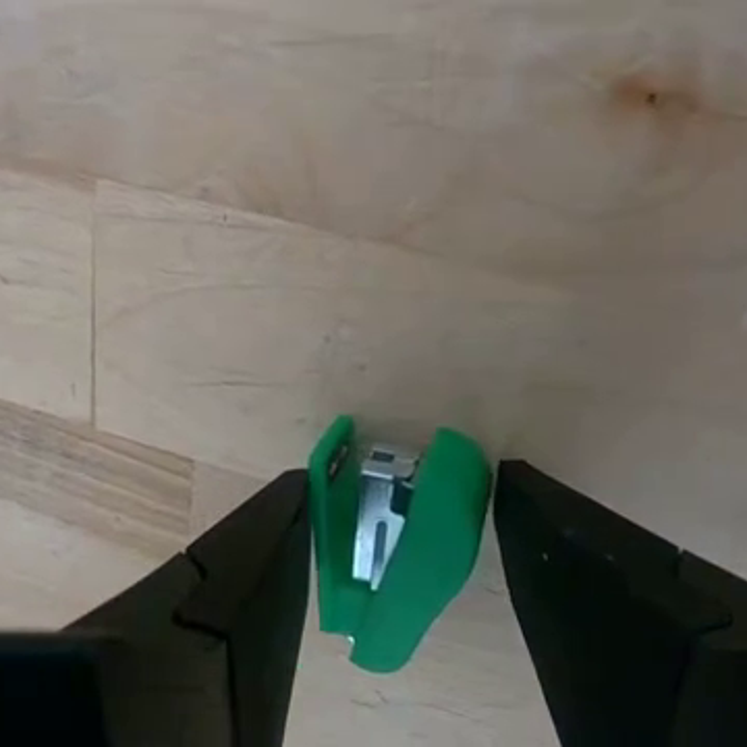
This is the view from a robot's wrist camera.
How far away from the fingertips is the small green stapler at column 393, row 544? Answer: The fingertips are 1.7 centimeters from the small green stapler at column 393, row 544.
